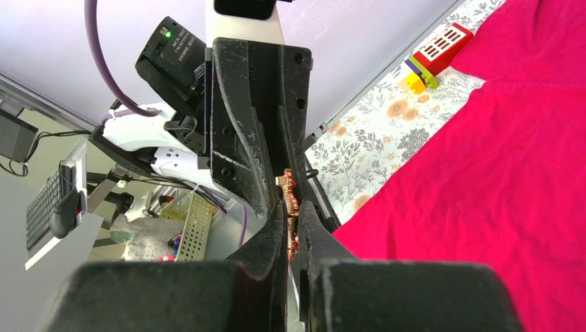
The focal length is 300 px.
Q: Depth-wise, which is further back, the red toy block or the cloth near column 481, row 202?
Options: the cloth | the red toy block
A: the red toy block
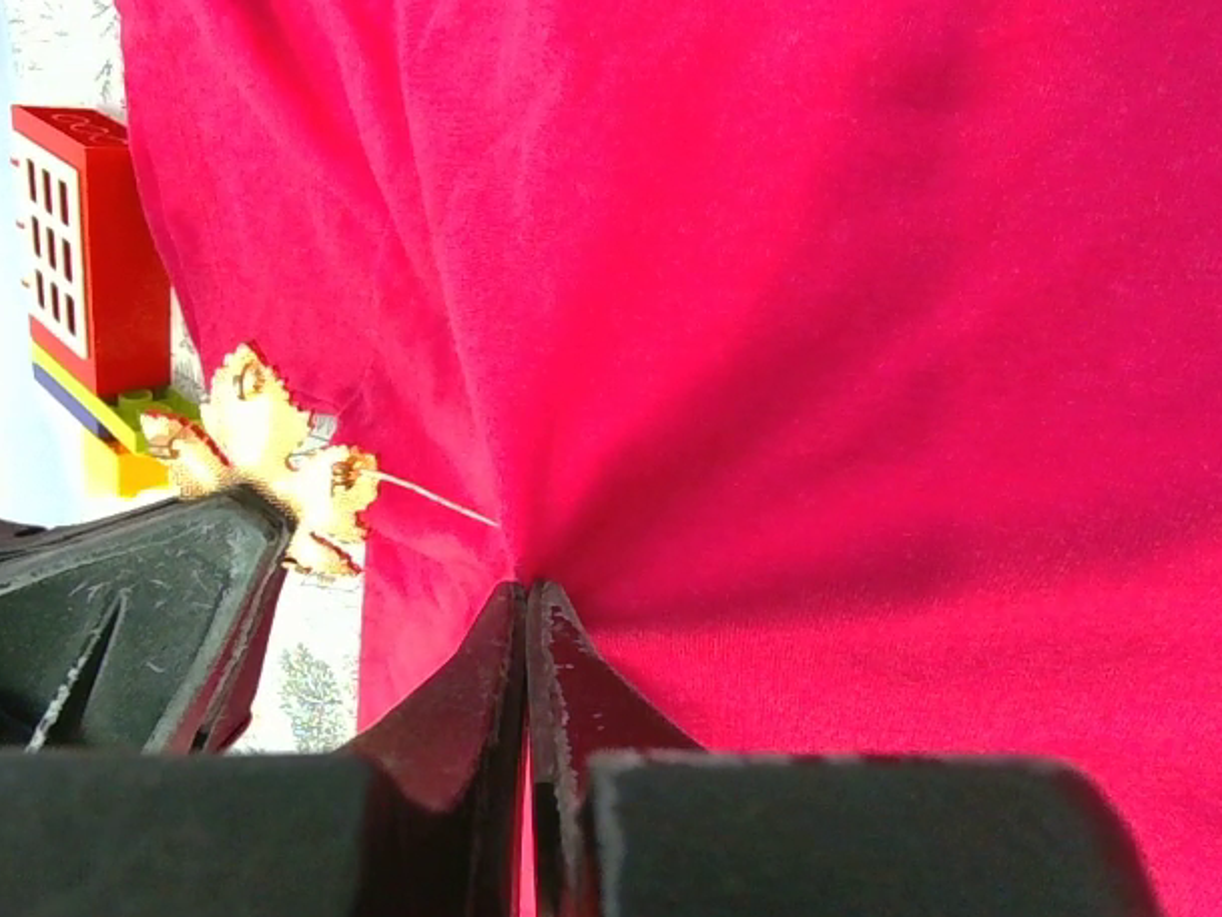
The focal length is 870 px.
Q: Depth-wise, which is further back, the red toy block or the cloth?
Options: the cloth | the red toy block
A: the red toy block
